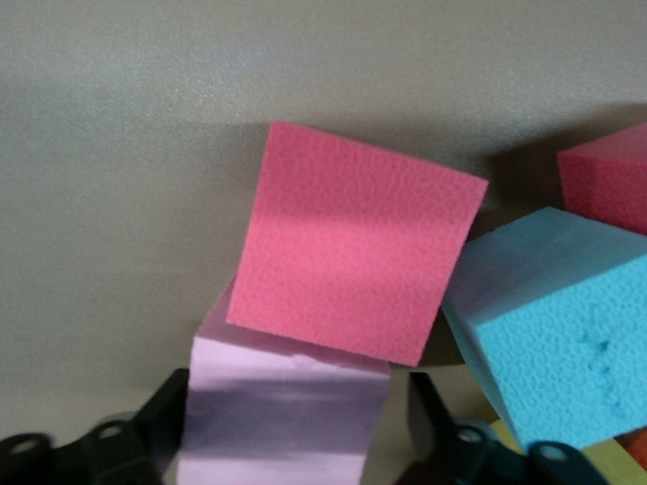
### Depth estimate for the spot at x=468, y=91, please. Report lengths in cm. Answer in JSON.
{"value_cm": 15.4}

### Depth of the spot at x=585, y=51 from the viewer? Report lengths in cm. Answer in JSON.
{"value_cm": 15.0}

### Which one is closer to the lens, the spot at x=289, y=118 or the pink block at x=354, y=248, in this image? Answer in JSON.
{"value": "pink block at x=354, y=248"}

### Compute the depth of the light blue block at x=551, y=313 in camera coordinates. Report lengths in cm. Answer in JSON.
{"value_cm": 11.4}

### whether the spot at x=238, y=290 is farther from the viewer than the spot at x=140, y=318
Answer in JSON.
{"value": false}

